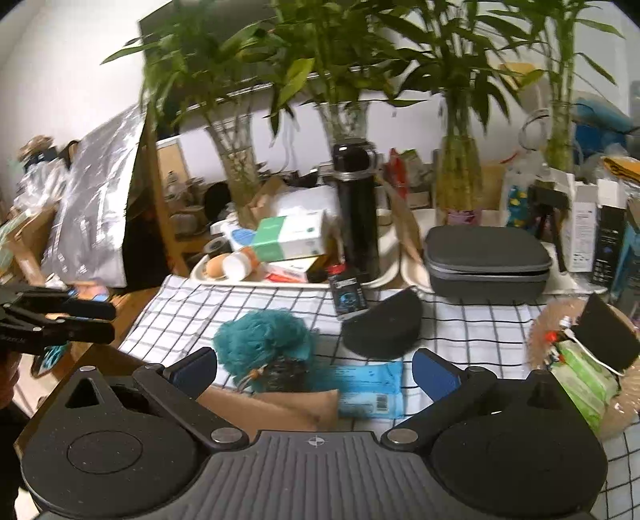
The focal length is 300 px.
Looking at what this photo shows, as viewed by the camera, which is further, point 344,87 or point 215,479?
point 344,87

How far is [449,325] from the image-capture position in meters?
0.404

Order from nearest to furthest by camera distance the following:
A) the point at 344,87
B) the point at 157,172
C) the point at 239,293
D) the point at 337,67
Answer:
the point at 337,67 < the point at 344,87 < the point at 239,293 < the point at 157,172

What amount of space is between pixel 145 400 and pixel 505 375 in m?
0.392

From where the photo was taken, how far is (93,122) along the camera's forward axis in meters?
1.146

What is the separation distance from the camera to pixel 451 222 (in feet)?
1.813

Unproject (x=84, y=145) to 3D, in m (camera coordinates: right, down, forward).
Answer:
(-0.848, -0.484, 0.765)

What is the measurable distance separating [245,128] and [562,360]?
0.714 m

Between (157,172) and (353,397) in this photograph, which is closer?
(353,397)

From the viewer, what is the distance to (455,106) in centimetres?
45.0

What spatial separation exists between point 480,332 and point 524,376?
0.320ft

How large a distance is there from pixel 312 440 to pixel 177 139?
151.8 centimetres

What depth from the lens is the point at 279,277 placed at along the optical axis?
1.868 ft

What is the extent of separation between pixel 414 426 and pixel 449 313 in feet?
1.329

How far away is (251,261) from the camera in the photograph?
56.8cm

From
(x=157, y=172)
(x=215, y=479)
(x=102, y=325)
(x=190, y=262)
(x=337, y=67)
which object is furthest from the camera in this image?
(x=190, y=262)

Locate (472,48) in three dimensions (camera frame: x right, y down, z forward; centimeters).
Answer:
(30.8, -45.4, 39.9)

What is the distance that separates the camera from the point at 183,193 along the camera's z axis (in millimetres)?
1177

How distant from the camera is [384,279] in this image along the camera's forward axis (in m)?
0.500

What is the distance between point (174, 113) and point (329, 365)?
61.3cm

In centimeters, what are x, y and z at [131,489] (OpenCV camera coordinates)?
(-3.2, 3.6, 3.5)

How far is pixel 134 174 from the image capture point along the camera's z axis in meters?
0.681

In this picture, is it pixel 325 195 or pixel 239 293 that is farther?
pixel 325 195
